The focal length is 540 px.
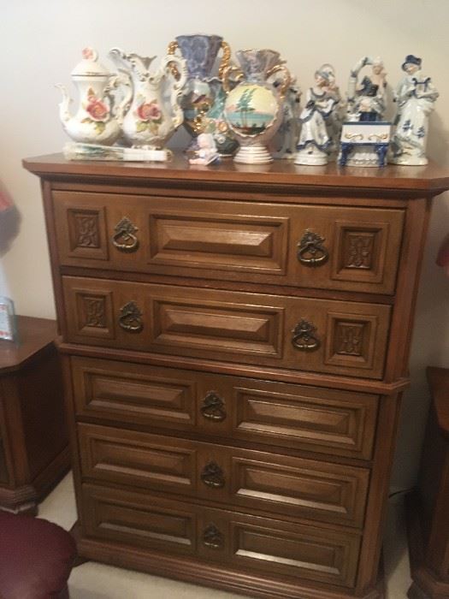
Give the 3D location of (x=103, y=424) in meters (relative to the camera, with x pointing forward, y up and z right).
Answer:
(1.53, -0.36, -0.34)

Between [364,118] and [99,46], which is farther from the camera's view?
[99,46]

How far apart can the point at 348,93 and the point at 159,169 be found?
556mm

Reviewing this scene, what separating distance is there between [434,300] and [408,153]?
553 millimetres

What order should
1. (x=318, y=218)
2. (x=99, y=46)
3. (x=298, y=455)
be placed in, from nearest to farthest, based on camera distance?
(x=318, y=218)
(x=298, y=455)
(x=99, y=46)

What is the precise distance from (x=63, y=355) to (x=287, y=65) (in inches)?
40.9

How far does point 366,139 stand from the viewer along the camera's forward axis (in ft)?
4.17

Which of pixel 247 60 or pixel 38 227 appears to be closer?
pixel 247 60

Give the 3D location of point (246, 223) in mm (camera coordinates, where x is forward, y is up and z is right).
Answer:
(1220, 171, 50)

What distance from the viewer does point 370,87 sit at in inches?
51.8

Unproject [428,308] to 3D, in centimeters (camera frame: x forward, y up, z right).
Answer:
(171, -3, 65)

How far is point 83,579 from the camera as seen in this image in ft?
5.44

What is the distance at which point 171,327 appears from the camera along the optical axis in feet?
4.48

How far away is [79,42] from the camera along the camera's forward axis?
169 cm

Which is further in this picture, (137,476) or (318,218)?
(137,476)

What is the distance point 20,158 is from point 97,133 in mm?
663

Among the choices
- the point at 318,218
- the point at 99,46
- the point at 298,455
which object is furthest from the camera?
the point at 99,46

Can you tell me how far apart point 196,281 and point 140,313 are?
18cm

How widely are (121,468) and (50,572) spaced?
60 cm

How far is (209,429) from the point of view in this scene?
144 centimetres

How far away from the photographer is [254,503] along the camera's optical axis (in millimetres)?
1480

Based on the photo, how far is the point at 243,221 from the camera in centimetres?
122

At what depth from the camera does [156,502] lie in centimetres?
158
